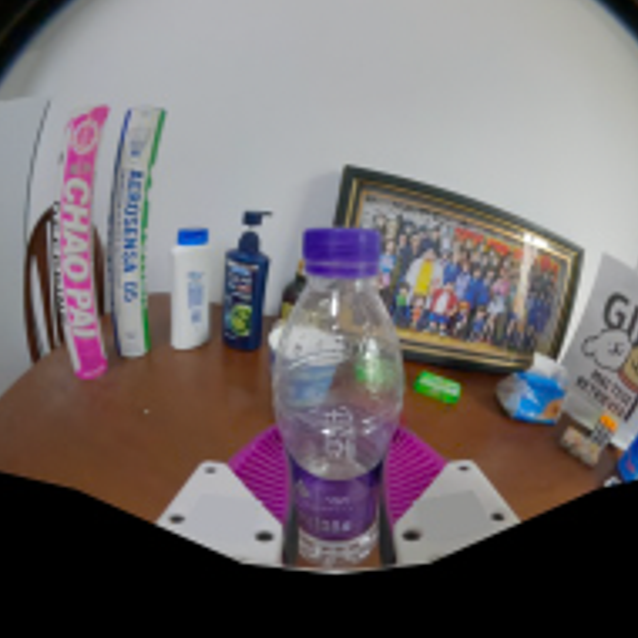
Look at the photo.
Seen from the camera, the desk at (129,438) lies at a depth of 10.8 inches.
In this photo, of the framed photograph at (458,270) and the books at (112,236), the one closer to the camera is the books.
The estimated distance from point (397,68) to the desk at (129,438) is 31.1 inches.
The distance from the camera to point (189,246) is 16.0 inches.
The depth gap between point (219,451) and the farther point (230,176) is 9.7 inches.
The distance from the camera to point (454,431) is 15.5 inches.
